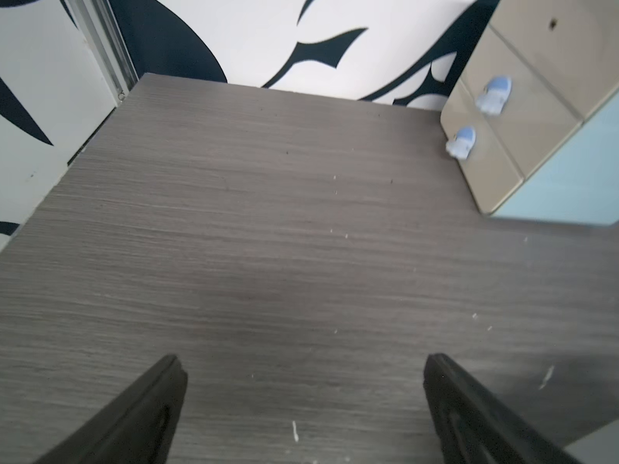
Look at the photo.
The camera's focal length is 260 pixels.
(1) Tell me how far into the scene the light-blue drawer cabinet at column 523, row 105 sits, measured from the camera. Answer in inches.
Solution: The camera is separated from the light-blue drawer cabinet at column 523, row 105 by 9.7 inches.
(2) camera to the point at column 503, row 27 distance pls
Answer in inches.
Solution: From where the picture was taken, the point at column 503, row 27 is about 10.9 inches away.
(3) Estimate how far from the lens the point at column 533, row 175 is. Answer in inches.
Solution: The depth at the point at column 533, row 175 is 9.3 inches.
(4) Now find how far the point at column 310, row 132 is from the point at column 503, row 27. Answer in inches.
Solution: The vector from the point at column 503, row 27 to the point at column 310, row 132 has a length of 8.8 inches.
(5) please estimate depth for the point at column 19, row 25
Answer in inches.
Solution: The distance from the camera to the point at column 19, row 25 is 9.8 inches.
